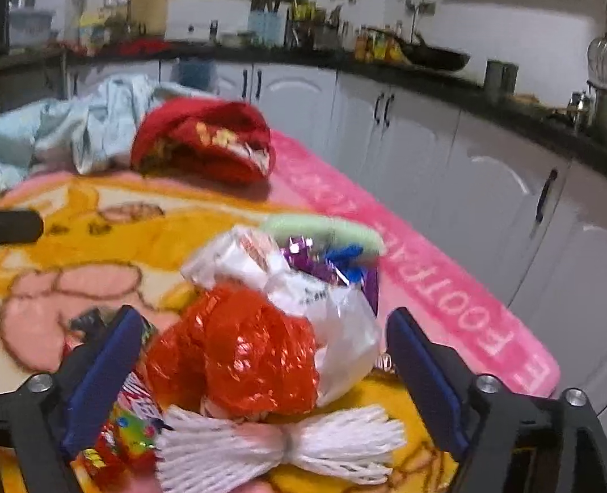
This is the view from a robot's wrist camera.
> please estimate depth for the point at (500, 212)
About 795 mm from the camera.
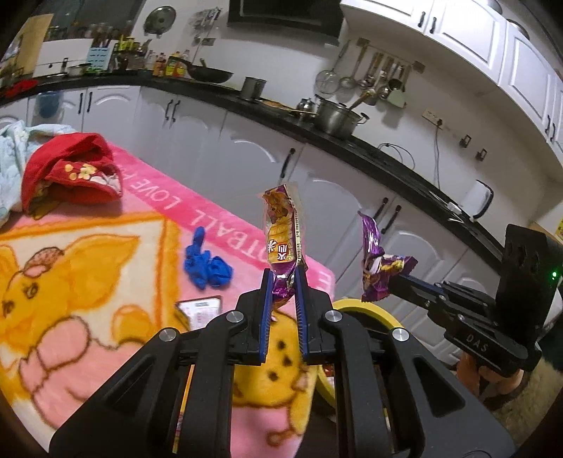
> please estimate depth for the point at (141, 225)
About 311 mm from the camera.
